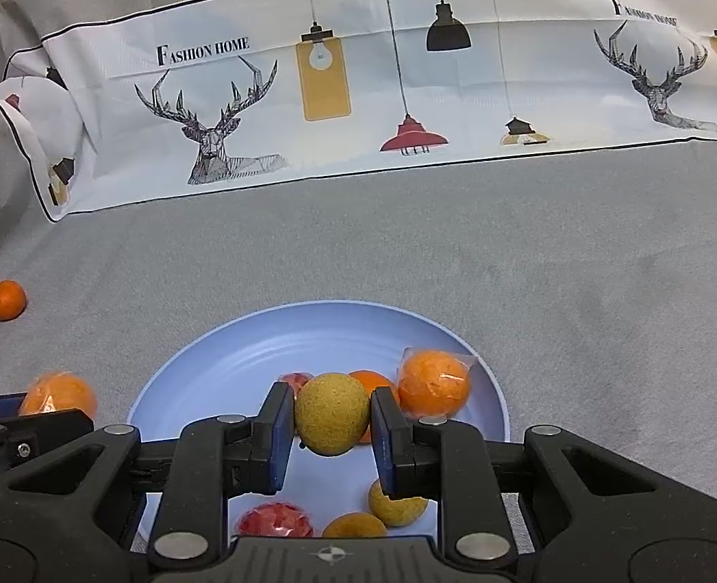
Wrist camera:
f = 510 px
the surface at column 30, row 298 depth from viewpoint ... 16.6 inches
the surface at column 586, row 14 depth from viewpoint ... 22.1 inches
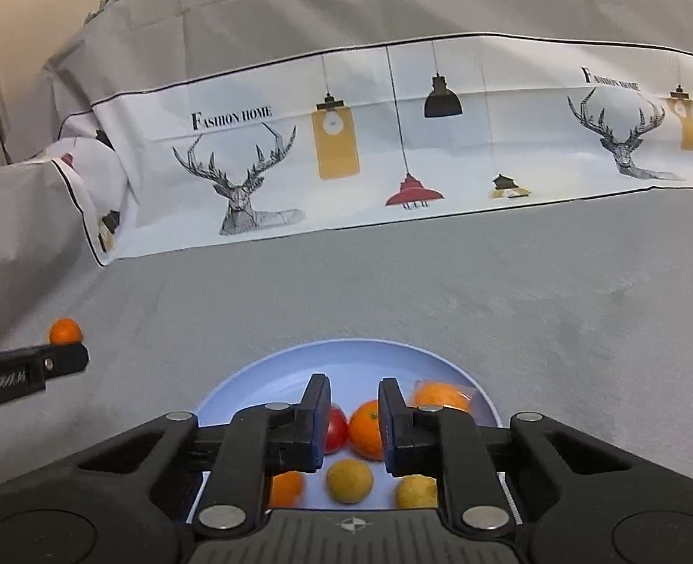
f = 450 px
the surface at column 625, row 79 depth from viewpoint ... 22.7 inches
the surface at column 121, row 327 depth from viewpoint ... 17.2 inches
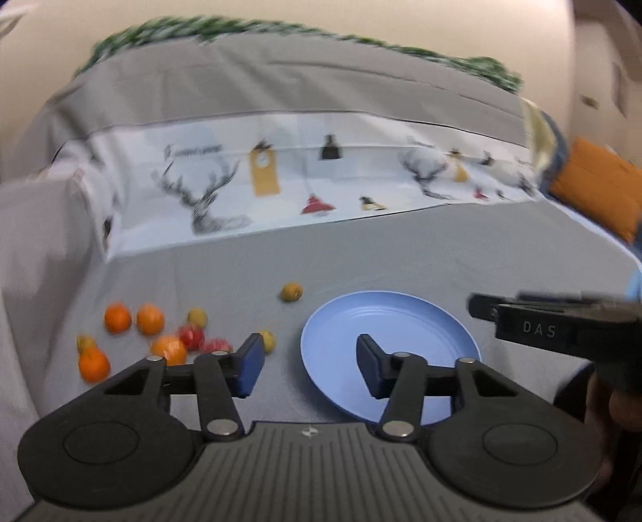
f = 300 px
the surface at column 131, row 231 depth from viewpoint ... 21.1 inches
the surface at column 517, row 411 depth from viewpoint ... 2.2 inches
